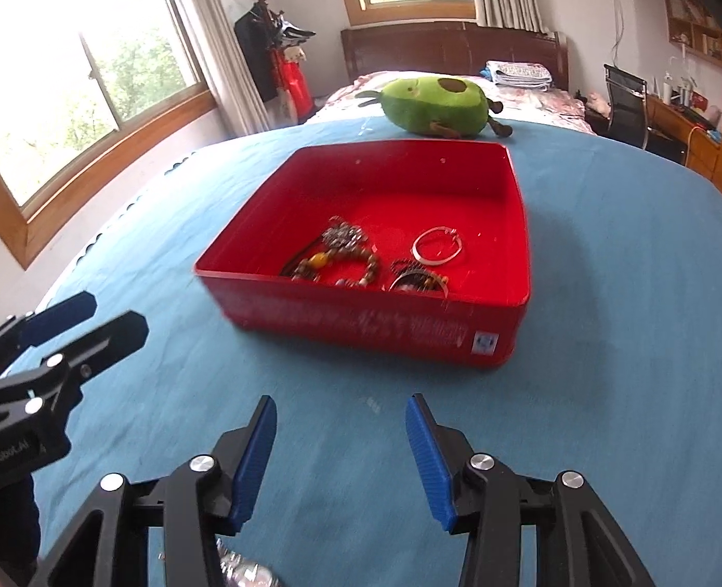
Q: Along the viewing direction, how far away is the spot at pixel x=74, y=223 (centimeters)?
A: 94.6cm.
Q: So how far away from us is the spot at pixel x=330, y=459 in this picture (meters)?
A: 0.183m.
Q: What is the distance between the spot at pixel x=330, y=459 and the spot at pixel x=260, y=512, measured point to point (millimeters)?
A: 60mm.
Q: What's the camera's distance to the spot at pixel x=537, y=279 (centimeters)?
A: 25.2cm.
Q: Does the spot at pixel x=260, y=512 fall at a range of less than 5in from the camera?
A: No.
